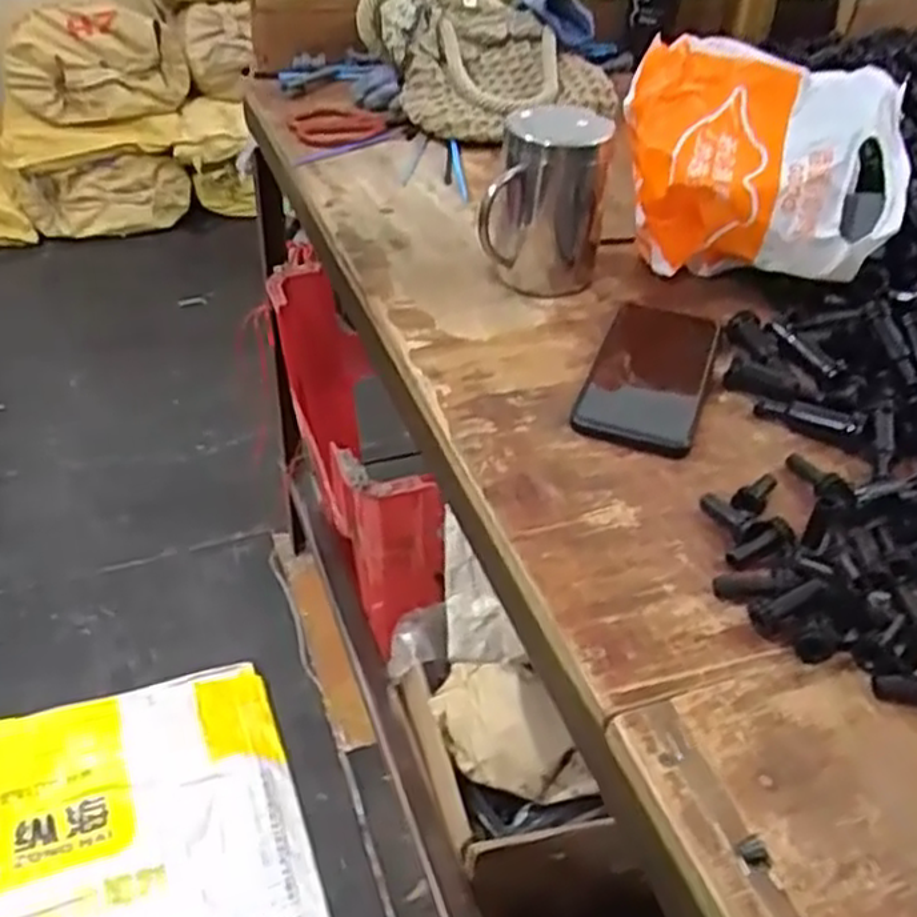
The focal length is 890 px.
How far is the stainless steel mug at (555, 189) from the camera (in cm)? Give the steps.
Edges: (557, 104), (528, 295)
True size ≈ 14.3 cm
Apparent size = √((557 - 528)² + (295 - 104)²) = 193 px
Distance = focal length · true size / apparent size = 890 · 14.3 / 193 = 65.9 cm
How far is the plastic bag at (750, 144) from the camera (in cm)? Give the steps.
Edges: (629, 154), (909, 154)
True size ≈ 20.5 cm
Apparent size = 909 - 629 = 280 px
Distance = focal length · true size / apparent size = 890 · 20.5 / 280 = 65.2 cm
